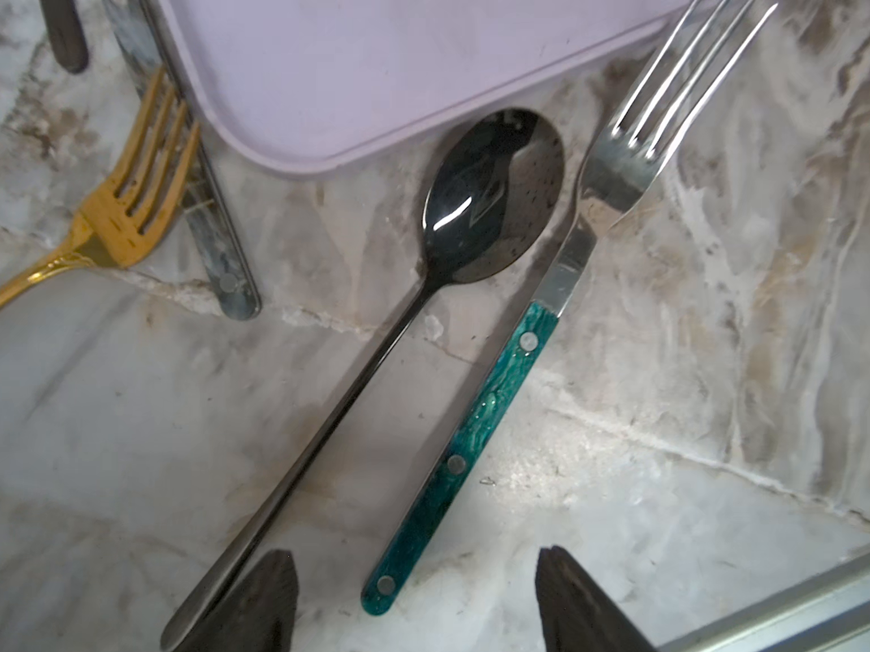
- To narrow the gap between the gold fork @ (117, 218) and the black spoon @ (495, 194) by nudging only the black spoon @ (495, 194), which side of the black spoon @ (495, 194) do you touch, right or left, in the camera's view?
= right
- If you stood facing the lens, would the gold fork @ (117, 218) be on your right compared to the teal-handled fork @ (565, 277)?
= yes
